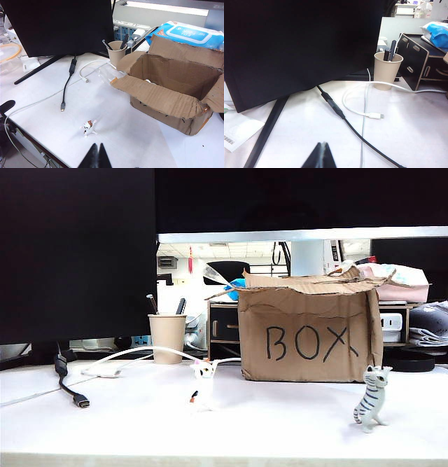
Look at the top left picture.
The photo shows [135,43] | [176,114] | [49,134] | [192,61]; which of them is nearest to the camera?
[176,114]

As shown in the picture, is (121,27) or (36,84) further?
(121,27)

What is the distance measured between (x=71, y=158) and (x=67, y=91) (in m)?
0.244

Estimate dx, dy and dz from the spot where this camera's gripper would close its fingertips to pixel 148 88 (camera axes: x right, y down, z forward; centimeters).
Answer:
(8.5, -2.5, 25.9)

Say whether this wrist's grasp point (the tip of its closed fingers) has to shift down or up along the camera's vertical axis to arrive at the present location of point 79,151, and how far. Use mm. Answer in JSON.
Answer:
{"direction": "down", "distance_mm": 130}

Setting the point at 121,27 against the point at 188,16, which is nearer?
the point at 188,16

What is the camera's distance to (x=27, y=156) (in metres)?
1.319

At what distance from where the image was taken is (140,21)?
28.05 inches

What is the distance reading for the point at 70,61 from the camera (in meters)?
0.710

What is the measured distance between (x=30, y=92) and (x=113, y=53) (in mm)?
329

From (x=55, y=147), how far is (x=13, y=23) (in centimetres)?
46.4

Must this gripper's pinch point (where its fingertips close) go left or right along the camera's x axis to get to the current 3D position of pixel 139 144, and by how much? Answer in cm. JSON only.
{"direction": "right", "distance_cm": 7.2}

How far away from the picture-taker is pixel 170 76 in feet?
1.494

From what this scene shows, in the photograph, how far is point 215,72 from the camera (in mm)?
367

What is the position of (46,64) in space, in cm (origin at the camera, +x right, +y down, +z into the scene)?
(-29.2, -8.0, 68.9)

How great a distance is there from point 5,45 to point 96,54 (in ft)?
1.325

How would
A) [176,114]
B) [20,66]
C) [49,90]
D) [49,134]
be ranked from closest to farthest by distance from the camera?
[176,114] < [49,134] < [49,90] < [20,66]

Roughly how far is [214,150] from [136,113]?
20.6cm

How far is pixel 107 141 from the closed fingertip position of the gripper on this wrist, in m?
0.334

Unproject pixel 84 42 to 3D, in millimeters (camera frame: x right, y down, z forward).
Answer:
(-115, -160, 626)

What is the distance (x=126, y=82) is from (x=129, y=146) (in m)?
0.160

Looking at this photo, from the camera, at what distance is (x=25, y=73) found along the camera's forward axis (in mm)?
661

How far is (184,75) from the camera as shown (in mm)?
426

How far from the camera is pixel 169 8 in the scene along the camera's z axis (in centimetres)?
65.5

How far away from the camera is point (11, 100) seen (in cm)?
54.8

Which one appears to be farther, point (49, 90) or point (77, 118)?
point (49, 90)

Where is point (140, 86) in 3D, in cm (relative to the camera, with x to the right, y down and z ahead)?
(6.0, 0.6, 36.4)
